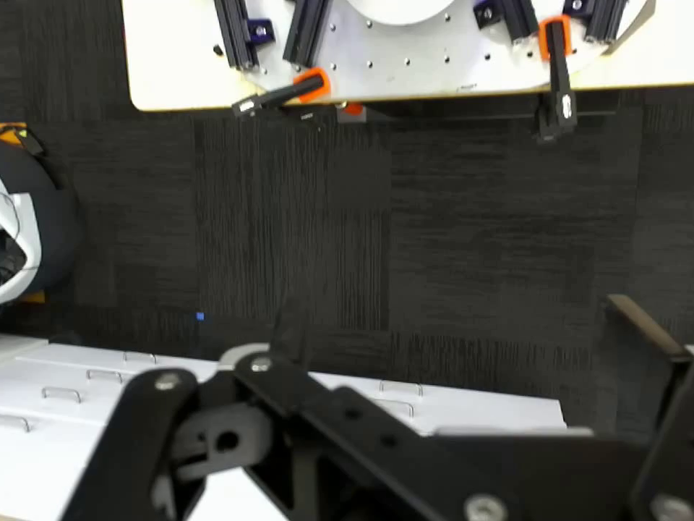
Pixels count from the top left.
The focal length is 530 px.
[request] depth of the spot at (x=332, y=341) relative to the spot at (x=561, y=202), how much more
[reply] The depth offset of the spot at (x=332, y=341) relative to the spot at (x=561, y=202) is 0.25 m.
[request] Hey, which is nearer the camera, the spot at (x=551, y=223) or the spot at (x=13, y=279)?
[reply] In the comparison between the spot at (x=551, y=223) and the spot at (x=13, y=279), the closer to the camera is the spot at (x=551, y=223).
[request] Determine whether the spot at (x=670, y=263) is located at a distance greater than 0.5 m from the camera. (yes/no)
[reply] yes
[request] What distance separates the spot at (x=103, y=110) from the camera?
[reply] Seen from the camera, the spot at (x=103, y=110) lies at a depth of 1.75 m.
[request] Give the 3D distance separating the spot at (x=103, y=110) and the spot at (x=13, y=279).
[reply] The Euclidean distance from the spot at (x=103, y=110) to the spot at (x=13, y=279) measures 0.61 m.
[request] is the spot at (x=433, y=310) closer than 4 m to the camera
(yes/no)
[reply] yes
